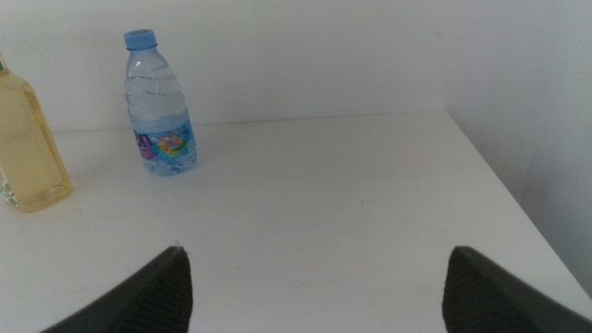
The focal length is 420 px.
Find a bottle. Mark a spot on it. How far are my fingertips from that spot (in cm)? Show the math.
Where the fingertips would meet: at (315, 281), depth ≈ 11.9 cm
Bottle: at (157, 107), depth ≈ 47.7 cm
Forward = object depth - fingertip depth = 47.7 - 11.9 = 35.8 cm
Right of the fingertips ≈ -15.8 cm
Down from the fingertips ≈ -10.1 cm
Total distance = √(forward² + right² + down²) = √(35.8² + (-15.8)² + (-10.1)²) = 40.4 cm
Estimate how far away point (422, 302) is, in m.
0.321
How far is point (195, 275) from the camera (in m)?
0.364
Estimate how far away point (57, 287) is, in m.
0.362
